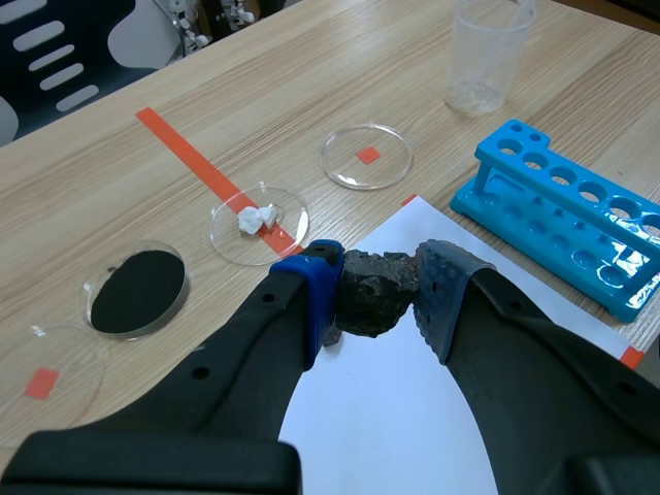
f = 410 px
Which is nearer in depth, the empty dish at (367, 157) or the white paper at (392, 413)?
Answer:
white paper
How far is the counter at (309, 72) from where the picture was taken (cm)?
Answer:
49.9
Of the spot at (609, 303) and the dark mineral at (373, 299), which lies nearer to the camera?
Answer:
dark mineral at (373, 299)
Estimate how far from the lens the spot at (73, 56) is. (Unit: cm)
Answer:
94.1
